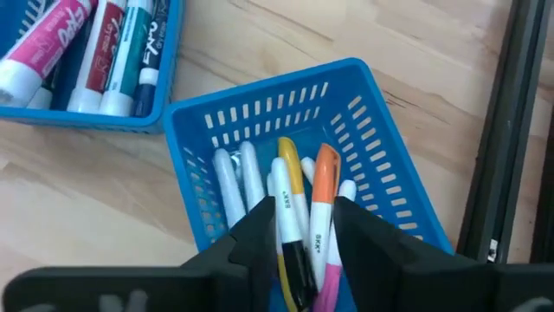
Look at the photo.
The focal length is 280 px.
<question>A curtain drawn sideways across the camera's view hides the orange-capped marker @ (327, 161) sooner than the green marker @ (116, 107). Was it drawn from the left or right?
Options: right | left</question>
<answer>right</answer>
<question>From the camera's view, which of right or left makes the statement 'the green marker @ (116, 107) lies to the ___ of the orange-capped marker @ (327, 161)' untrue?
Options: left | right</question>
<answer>right</answer>
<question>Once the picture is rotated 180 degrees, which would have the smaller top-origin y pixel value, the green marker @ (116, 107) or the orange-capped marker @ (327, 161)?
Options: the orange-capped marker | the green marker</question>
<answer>the orange-capped marker</answer>
